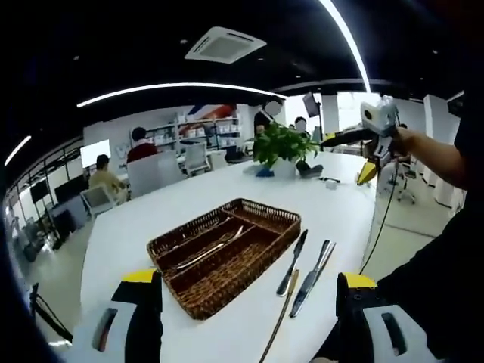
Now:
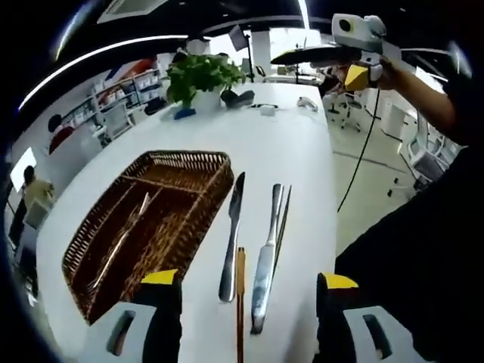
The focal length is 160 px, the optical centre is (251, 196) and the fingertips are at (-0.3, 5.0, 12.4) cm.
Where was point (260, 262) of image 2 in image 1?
[306, 279]
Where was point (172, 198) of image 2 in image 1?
[257, 233]
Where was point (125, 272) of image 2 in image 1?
[211, 267]
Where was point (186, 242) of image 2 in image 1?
[264, 260]
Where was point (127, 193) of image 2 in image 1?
[225, 222]
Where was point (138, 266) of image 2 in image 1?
[224, 266]
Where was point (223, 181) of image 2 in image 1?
[293, 231]
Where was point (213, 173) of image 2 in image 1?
[289, 225]
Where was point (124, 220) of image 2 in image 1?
[217, 237]
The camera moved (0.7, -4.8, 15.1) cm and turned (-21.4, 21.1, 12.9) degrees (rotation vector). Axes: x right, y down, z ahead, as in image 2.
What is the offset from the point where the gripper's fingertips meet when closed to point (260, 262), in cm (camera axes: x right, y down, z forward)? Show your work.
Same point in image 1: (306, 279)
Lens distortion: too large to triangulate
Estimated depth: about 18.6 cm
Right of the camera: about 1.2 cm
Down from the camera: about 8.1 cm
From the fingertips = (right, down, depth) - fingertips = (1.2, 8.1, 18.6) - (-0.3, 5.0, 12.4) = (1.5, 3.1, 6.2) cm
If I closed now, would that point be between the fingertips? no
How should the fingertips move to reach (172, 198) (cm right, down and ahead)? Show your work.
Same point in image 1: (257, 233)
Lens distortion: too large to triangulate
Estimated depth: about 24.2 cm
Right of the camera: about -13.1 cm
Down from the camera: about 0.4 cm
From the fingertips = (right, down, depth) - fingertips = (-13.1, 0.4, 24.2) - (-0.3, 5.0, 12.4) = (-12.8, -4.6, 11.8) cm
If I closed now, would that point be between the fingertips? no
